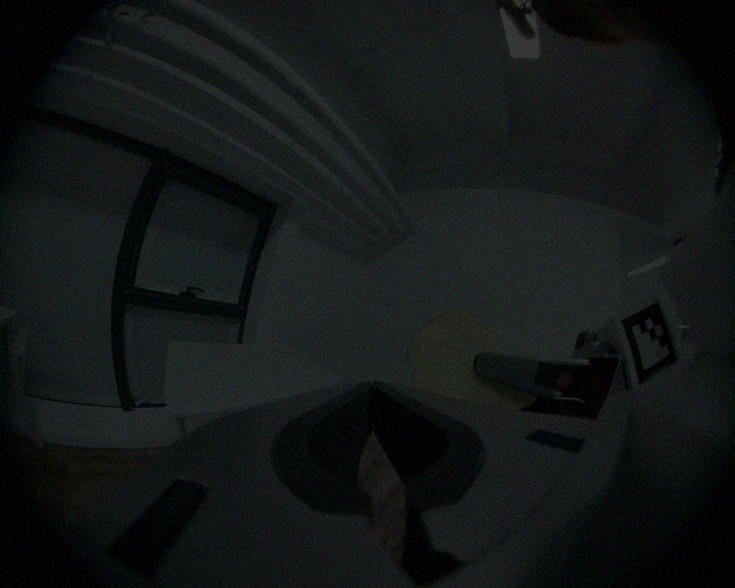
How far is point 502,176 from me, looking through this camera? 1.16m
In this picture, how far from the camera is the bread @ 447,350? 0.17m
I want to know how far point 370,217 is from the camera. 1.57m
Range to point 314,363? 1.04m
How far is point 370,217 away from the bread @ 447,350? 1.62m
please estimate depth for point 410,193 1.68m
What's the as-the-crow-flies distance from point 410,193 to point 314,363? 1.84m
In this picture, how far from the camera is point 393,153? 1.66m
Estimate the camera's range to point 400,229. 1.66m
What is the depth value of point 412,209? 1.62m
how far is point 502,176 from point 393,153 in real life 1.19m
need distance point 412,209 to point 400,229 0.24m
